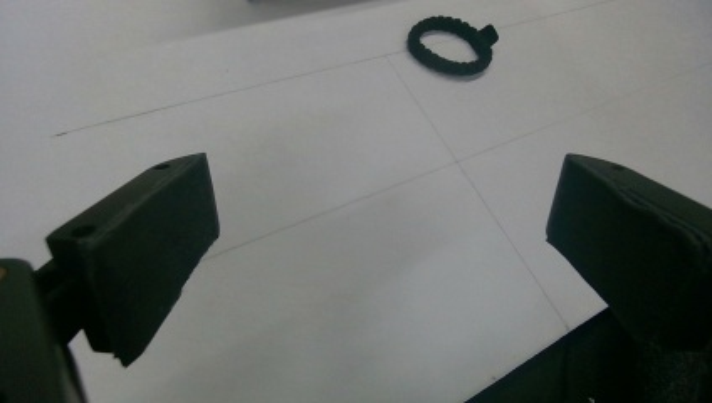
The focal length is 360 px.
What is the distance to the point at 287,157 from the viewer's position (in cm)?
19.8

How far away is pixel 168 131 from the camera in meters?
0.194

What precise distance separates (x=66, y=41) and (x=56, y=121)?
0.060 m

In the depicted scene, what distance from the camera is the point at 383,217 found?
18.9cm

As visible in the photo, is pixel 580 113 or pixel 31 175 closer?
pixel 31 175

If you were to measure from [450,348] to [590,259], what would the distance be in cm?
9.9

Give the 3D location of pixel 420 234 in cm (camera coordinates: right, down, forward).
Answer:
(3.4, 1.7, 18.9)

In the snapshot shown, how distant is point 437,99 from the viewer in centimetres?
23.5

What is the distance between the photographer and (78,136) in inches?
7.23

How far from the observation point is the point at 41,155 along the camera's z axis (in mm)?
176

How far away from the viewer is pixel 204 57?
0.222 m

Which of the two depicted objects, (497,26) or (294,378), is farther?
(497,26)

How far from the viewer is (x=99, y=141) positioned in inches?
7.27

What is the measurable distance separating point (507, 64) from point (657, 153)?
119 mm

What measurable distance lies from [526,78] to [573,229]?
20.9 cm

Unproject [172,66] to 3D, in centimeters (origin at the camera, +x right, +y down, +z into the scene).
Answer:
(-10.8, -8.0, 21.5)

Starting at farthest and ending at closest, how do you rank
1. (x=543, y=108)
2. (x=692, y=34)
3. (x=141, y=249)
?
(x=692, y=34) → (x=543, y=108) → (x=141, y=249)
